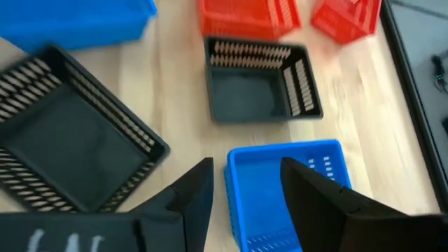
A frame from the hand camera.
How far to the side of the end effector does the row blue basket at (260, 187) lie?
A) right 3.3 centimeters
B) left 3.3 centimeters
A) right 3.3 centimeters
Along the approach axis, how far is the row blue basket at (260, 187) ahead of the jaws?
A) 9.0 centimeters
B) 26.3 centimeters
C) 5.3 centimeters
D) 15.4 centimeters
D) 15.4 centimeters
